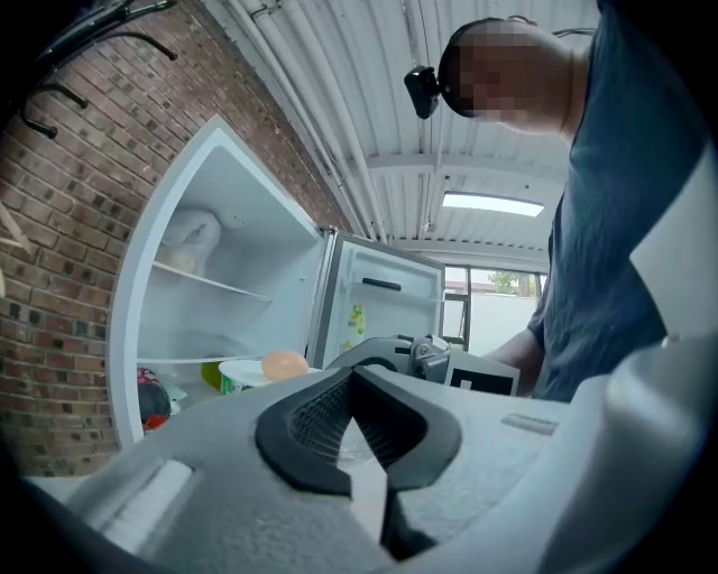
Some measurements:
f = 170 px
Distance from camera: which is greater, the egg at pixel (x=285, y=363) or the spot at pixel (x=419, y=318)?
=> the spot at pixel (x=419, y=318)
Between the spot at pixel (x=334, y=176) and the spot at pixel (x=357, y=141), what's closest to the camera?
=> the spot at pixel (x=357, y=141)
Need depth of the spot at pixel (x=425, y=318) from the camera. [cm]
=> 60.0 cm
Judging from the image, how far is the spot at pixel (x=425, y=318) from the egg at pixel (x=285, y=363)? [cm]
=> 53.9 cm
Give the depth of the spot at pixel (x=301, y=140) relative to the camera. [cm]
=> 120.7 cm
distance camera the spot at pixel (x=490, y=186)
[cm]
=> 171.5 cm
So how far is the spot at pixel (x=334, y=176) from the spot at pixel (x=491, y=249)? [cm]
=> 337.9 cm
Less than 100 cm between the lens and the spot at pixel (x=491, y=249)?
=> nope
